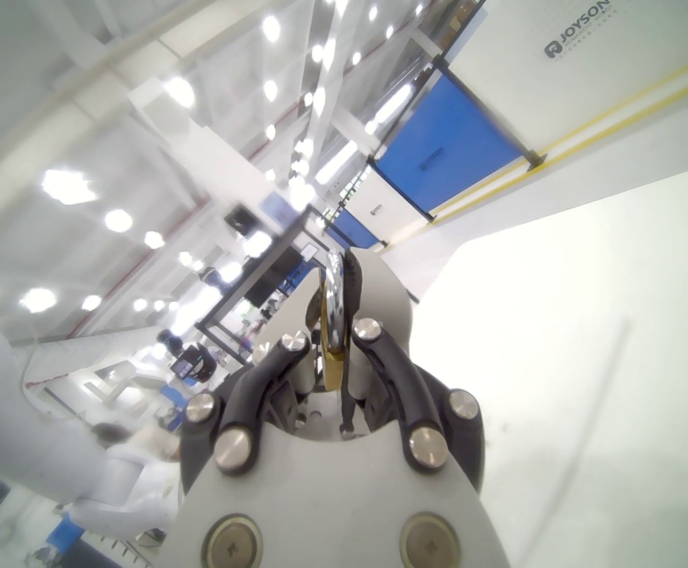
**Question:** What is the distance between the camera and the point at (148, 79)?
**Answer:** The point at (148, 79) sits about 2.40 meters away.

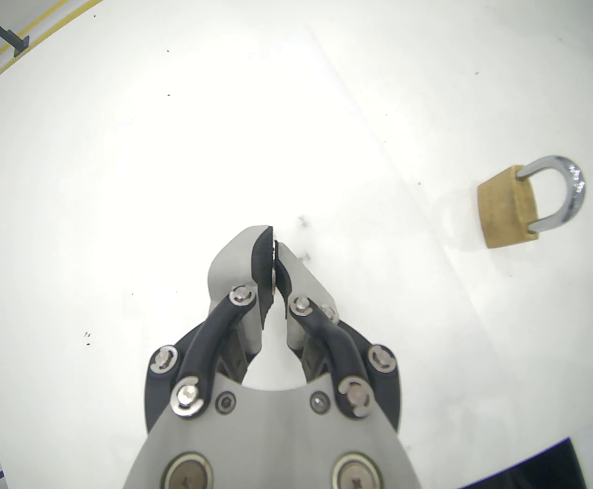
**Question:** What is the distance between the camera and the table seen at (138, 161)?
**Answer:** The table seen at (138, 161) sits about 0.19 meters away.

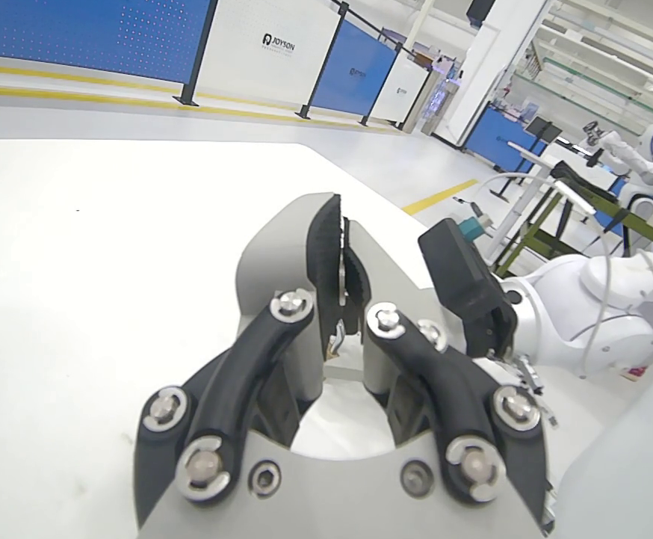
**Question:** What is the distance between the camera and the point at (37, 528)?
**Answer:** The point at (37, 528) sits about 0.19 meters away.

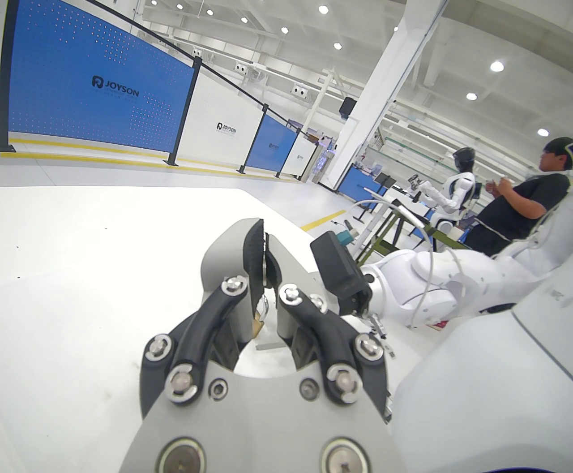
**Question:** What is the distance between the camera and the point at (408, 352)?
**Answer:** The point at (408, 352) sits about 1.69 meters away.

